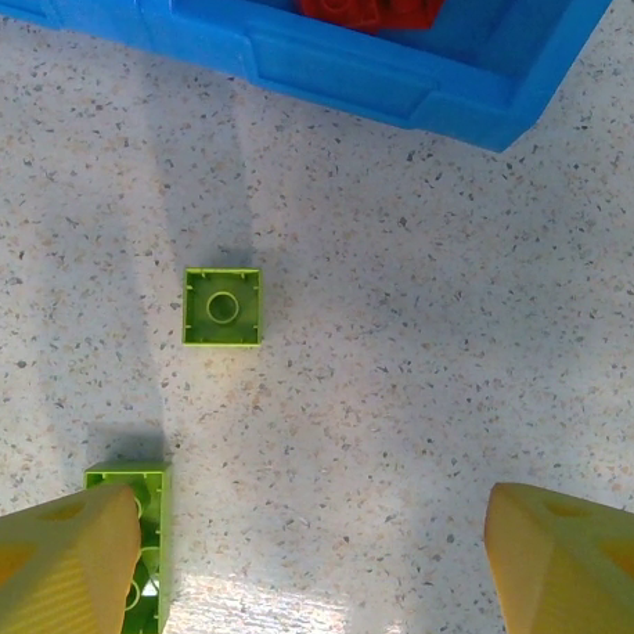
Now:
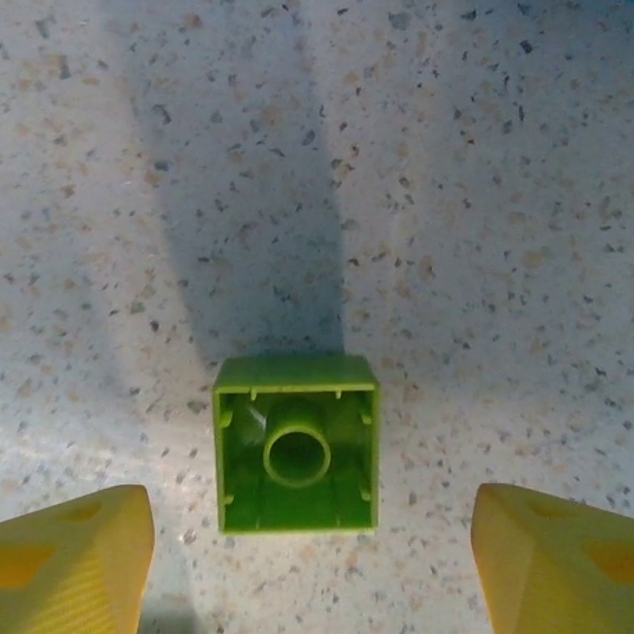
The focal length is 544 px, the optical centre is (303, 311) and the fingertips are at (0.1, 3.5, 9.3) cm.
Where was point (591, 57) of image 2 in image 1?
[368, 146]
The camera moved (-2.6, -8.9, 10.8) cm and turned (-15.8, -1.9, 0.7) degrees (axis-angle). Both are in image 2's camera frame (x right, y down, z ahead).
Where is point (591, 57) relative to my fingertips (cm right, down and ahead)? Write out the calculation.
Match in image 1: (368, 146)
Lens distortion: small
Corrected for the turn = (368, 146) rotated by (15.8, 1.9, -0.7) degrees = (393, -40)
Shift in x = 393 - 591 = -198 px
Pixels from centre = 393 - 303 = 90 px
Depth = (focal length * move right - pixels from centre * move ahead) / shift = (544 * (-2.6) - 90 * 10.8) / (-198) = (-1414.4 - 972) / (-198) = -2386.4 / (-198) = 12.1 cm
Right of the camera = (x - centre x) * depth / focal length = (591 - 303) * 12.1 / 544 = 6.4 cm
Down from the camera = (y - centre y) * depth / focal length = (57 - 311) * 12.1 / 544 = -5.6 cm
From the fingertips = (right, down, depth) - fingertips = (6.4, -5.6, 12.1) - (0.1, 3.5, 9.3) = (6.3, -9.1, 2.8) cm
Between the fingers? no
